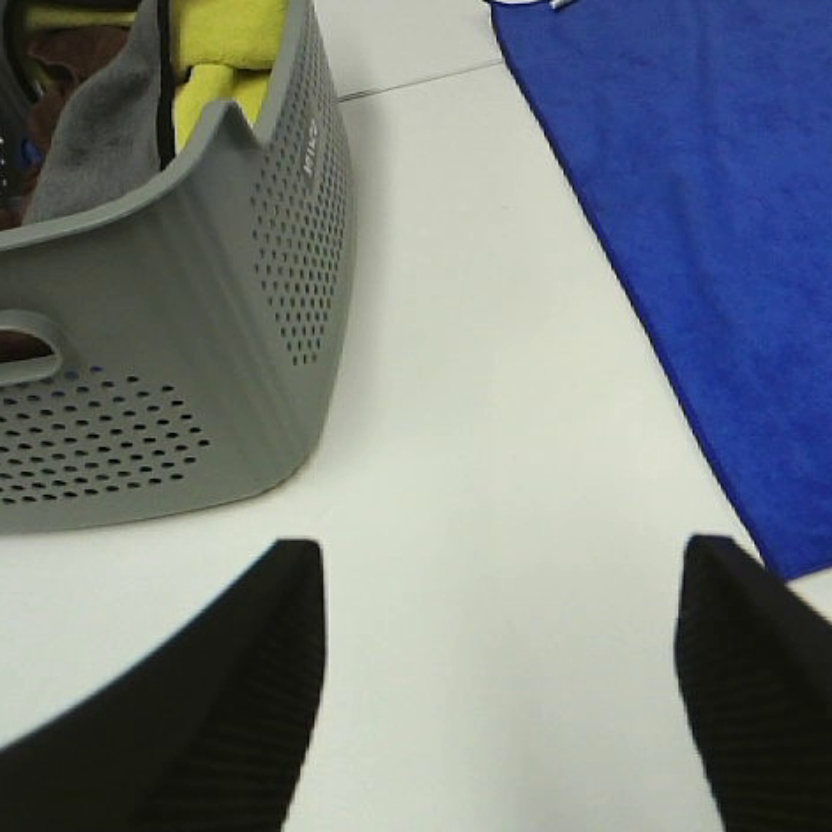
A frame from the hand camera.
Suppose the grey basket at pixel (189, 301) gets nudged to the right in the picture; would it end up more centred?
yes
If the image were cropped to keep only x < width / 2, would the part of the grey basket at pixel (189, 301) be cut out?
no
